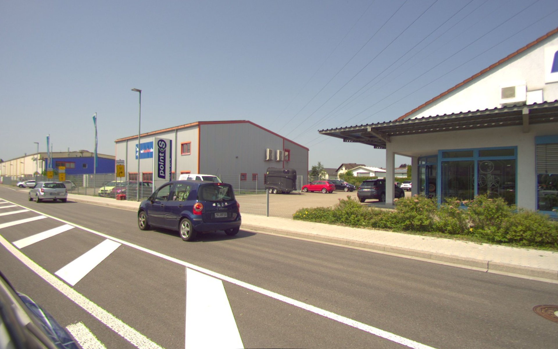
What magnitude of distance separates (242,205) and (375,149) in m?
15.1

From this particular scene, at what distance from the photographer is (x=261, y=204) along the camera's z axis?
7.22 metres

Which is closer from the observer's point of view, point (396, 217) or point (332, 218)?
point (396, 217)

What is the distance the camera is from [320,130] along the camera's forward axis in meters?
14.4

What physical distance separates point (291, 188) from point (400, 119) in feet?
58.6

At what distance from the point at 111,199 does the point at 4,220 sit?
41.7 feet

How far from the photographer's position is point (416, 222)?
829 centimetres

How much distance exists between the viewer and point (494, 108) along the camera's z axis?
38.8 feet

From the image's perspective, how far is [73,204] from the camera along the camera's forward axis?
2062 centimetres

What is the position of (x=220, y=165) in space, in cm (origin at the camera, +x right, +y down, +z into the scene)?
(-604, -88, 3252)

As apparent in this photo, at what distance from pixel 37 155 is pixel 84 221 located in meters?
87.3

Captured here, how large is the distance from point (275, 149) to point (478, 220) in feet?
107

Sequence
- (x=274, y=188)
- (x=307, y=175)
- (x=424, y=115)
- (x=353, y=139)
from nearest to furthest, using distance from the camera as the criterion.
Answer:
(x=424, y=115) < (x=353, y=139) < (x=274, y=188) < (x=307, y=175)

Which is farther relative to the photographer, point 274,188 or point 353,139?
point 274,188

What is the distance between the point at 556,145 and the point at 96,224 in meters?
16.8

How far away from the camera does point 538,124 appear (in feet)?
35.9

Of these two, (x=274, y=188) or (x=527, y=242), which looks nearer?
(x=527, y=242)

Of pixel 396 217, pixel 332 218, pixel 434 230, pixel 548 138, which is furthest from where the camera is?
pixel 548 138

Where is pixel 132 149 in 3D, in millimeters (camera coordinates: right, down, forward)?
(-20250, -3395, 41318)

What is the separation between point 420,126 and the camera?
1207cm

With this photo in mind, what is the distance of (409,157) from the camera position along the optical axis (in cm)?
1730

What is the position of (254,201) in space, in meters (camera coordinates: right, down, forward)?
(-0.53, 0.72, 7.52)

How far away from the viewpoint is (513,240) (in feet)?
22.6
